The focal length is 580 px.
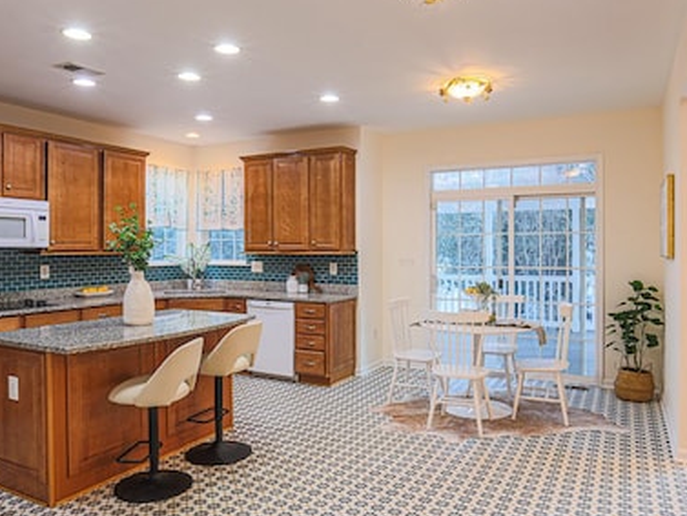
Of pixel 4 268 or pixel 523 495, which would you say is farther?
pixel 4 268

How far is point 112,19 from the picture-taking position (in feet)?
10.9

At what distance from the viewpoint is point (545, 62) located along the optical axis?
4095mm

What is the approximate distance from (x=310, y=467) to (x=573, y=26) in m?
3.12

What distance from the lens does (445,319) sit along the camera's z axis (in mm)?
4617

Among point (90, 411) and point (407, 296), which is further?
point (407, 296)

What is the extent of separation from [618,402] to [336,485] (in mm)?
3049

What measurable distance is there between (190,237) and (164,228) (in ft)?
1.33

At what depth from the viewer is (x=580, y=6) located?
10.3 feet

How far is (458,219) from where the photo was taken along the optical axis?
20.8 feet

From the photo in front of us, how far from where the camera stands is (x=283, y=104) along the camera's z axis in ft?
17.4

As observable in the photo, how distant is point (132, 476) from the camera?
3.43m

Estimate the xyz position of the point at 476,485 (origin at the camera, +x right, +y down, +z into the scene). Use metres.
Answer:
(0.78, 1.33, 3.35)

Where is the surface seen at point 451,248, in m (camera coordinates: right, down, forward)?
(1.19, -0.10, 6.37)

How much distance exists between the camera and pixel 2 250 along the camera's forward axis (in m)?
5.16

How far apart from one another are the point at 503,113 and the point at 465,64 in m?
1.68

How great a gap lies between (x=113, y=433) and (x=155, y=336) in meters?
0.68

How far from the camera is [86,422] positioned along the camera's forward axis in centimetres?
325

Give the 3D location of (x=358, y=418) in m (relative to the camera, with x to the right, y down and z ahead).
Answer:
(0.12, 1.31, 4.68)

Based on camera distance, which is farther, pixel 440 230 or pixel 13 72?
pixel 440 230

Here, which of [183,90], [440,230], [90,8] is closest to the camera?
[90,8]

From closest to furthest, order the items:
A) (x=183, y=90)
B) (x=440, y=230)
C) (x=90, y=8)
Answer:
(x=90, y=8), (x=183, y=90), (x=440, y=230)

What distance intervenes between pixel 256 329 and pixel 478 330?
68.0 inches
